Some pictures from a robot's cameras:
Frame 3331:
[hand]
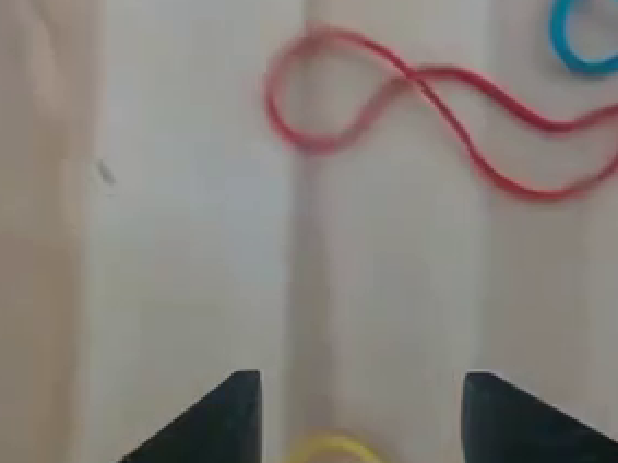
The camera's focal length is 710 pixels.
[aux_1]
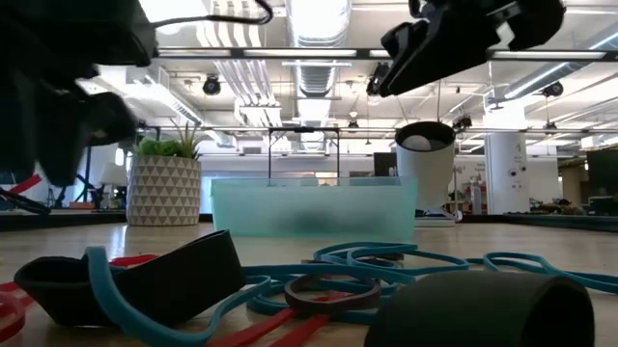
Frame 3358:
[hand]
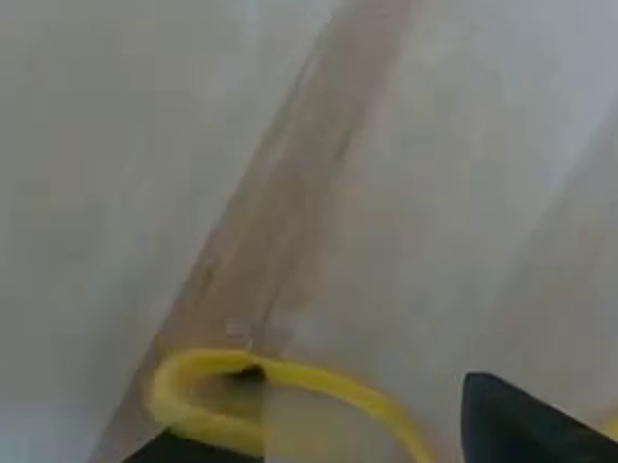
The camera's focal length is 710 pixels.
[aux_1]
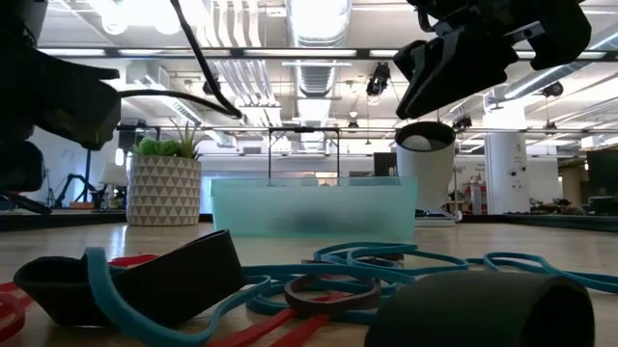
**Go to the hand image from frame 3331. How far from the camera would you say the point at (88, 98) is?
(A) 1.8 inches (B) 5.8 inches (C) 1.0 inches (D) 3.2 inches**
B

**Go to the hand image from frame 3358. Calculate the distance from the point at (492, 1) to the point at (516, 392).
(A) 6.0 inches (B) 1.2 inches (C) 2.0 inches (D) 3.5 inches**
C

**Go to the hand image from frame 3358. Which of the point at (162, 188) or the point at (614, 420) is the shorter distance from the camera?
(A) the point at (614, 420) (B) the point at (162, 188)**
B

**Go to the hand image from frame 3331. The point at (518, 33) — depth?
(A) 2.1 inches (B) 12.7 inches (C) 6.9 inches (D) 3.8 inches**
C

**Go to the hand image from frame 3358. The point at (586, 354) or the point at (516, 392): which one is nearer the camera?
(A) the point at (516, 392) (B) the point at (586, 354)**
A

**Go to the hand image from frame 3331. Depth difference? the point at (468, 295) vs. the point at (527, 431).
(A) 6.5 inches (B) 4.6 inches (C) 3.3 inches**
C

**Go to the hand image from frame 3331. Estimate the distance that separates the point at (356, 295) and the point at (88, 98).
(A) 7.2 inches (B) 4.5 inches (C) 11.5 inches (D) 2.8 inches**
D

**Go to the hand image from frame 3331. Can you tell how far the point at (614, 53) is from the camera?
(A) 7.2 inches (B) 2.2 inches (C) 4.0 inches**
A

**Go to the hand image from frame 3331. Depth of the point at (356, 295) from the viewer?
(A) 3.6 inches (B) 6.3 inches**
B

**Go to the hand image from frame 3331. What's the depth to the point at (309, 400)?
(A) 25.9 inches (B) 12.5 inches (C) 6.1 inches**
C

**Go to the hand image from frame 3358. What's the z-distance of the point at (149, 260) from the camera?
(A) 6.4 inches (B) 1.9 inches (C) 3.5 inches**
C

